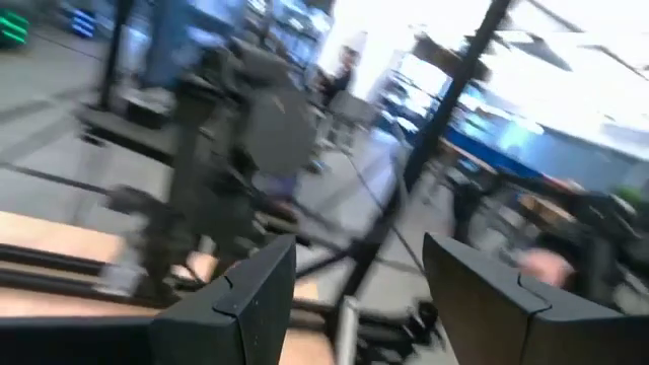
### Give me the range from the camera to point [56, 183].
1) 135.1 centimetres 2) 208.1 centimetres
2) 208.1 centimetres

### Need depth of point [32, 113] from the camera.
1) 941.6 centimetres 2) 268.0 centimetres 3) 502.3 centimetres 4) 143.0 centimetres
2) 268.0 centimetres

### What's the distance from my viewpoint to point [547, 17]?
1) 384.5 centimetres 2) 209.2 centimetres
1) 384.5 centimetres

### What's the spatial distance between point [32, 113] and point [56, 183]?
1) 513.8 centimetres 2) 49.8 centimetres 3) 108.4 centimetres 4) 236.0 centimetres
3) 108.4 centimetres

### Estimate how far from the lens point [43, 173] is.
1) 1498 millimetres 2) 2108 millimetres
2) 2108 millimetres

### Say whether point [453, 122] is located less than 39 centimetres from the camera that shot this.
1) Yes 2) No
2) No

